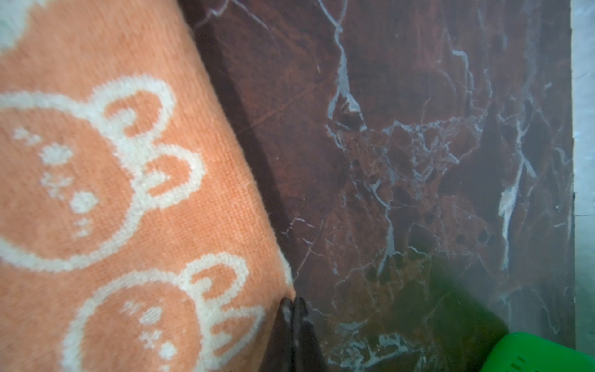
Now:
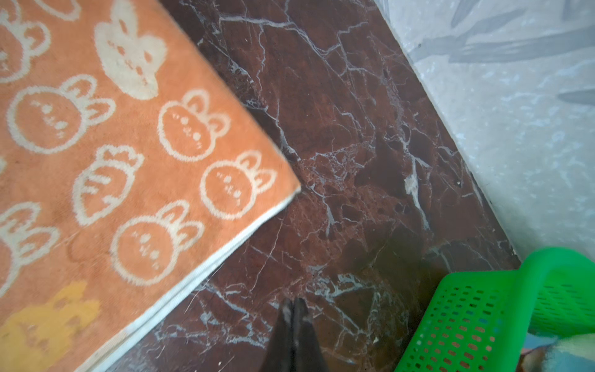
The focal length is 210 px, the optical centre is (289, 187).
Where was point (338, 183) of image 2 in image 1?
[416, 186]
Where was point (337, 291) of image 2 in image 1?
[373, 359]
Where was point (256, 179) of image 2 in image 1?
moved
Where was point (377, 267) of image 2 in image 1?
[433, 322]
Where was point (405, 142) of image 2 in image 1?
[521, 131]
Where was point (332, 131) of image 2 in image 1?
[430, 83]
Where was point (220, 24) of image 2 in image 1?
out of view
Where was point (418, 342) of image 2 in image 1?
out of view
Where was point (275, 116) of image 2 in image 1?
[336, 16]
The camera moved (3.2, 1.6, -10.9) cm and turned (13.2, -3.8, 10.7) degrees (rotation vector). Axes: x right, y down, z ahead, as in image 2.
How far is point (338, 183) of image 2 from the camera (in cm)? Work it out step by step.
Match in image 1: (416, 186)
Lens distortion: small
Corrected for the turn = (416, 186) rotated by (-13.2, 3.8, -10.7) degrees = (440, 209)
Parallax in x = 440 - 338 = 102 px
Pixels from centre = 440 - 289 = 151 px
Depth = (focal length × move right - pixels from centre × move ahead) / parallax = (210 × 3.2 - 151 × (-10.9)) / 102 = (672 - (-1645.9)) / 102 = 2317.9 / 102 = 22.7 cm
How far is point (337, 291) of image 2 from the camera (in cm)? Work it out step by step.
Match in image 1: (373, 359)
Lens distortion: small, but non-square pixels can throw off triangulation
Estimated depth ≈ 21.0 cm
